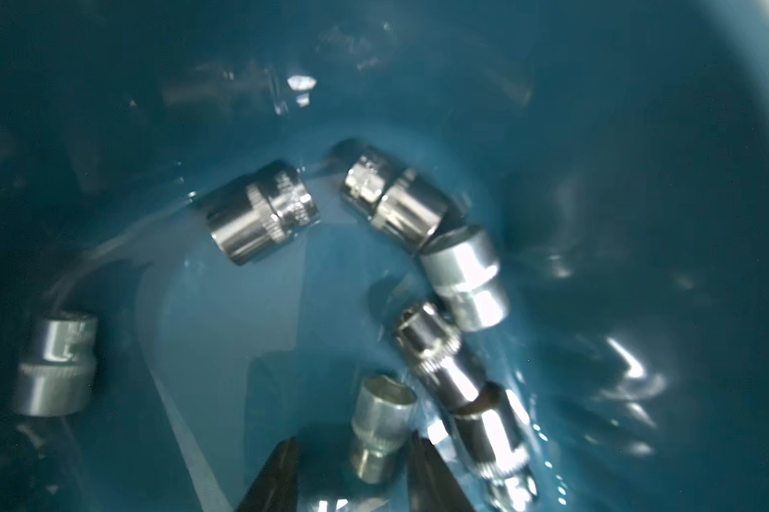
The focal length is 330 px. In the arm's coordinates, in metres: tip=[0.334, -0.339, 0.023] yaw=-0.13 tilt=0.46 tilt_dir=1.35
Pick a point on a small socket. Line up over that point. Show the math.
Small socket: at (381, 425)
Where the gripper would land: (354, 459)
Offset right in the image ≈ 0.007 m
Offset up in the image ≈ 0.012 m
Image right, in the arm's axes = (cos(yaw), sin(yaw)) = (cos(-0.13), sin(-0.13)) = (0.992, -0.130)
Image up, in the arm's axes = (-sin(yaw), cos(yaw)) = (0.130, 0.992)
Move = offset right * image right + offset up * image up = 0.007 * (0.992, -0.130) + 0.012 * (0.130, 0.992) = (0.009, 0.011) m
New position = tip + move = (0.334, -0.339) + (0.009, 0.011) = (0.343, -0.328) m
Length of the move = sqrt(0.009^2 + 0.011^2) = 0.014 m
Lined up before moving (within 0.02 m)? 0.014 < 0.02, so yes
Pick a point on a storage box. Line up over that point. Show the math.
Storage box: at (657, 187)
Where the gripper would land: (354, 459)
Offset right in the image ≈ 0.043 m
Offset up in the image ≈ 0.062 m
Image right, in the arm's axes = (cos(yaw), sin(yaw)) = (cos(-0.13), sin(-0.13)) = (0.992, -0.130)
Image up, in the arm's axes = (-sin(yaw), cos(yaw)) = (0.130, 0.992)
Move = offset right * image right + offset up * image up = 0.043 * (0.992, -0.130) + 0.062 * (0.130, 0.992) = (0.051, 0.056) m
New position = tip + move = (0.334, -0.339) + (0.051, 0.056) = (0.385, -0.283) m
Length of the move = sqrt(0.051^2 + 0.056^2) = 0.076 m
Lined up before moving (within 0.02 m)? 0.076 >= 0.02, so no
